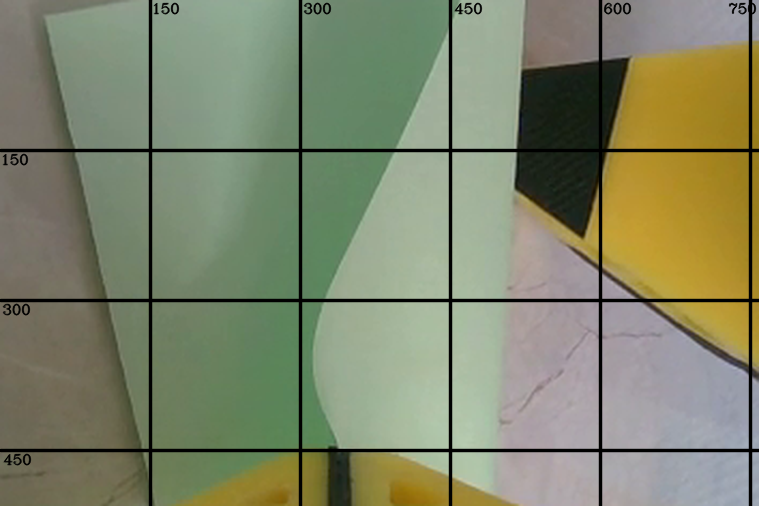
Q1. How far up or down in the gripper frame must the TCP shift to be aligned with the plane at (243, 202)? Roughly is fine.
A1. up by 1 in

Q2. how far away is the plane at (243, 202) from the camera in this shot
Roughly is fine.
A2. 4 in

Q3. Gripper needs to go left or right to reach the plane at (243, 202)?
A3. left

